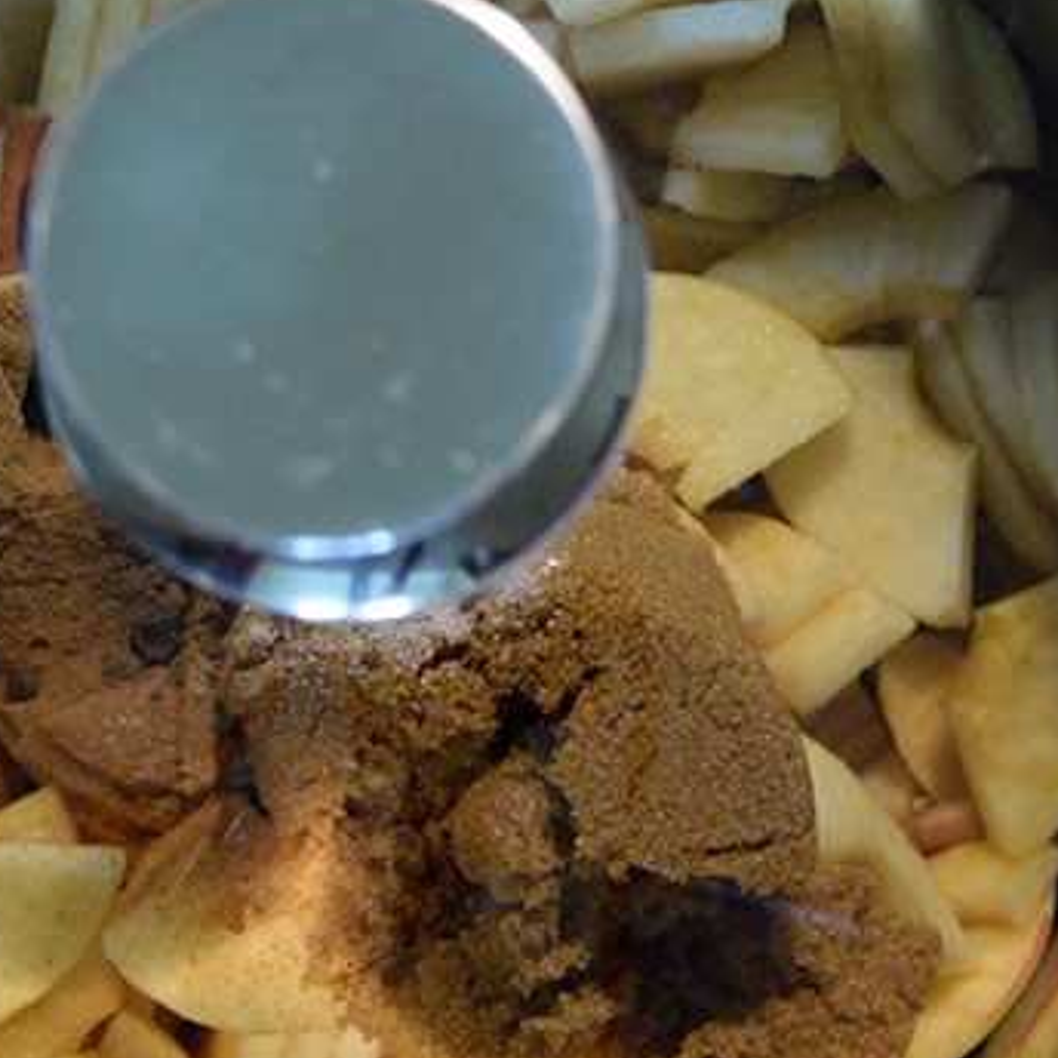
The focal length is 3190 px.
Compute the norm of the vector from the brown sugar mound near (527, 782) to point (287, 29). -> about 11 cm
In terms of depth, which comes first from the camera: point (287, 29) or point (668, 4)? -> point (287, 29)
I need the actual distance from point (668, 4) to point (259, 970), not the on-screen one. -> about 14 cm
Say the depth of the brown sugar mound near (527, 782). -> about 42 cm
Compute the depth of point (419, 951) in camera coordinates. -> about 43 cm
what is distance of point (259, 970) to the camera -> about 43 cm
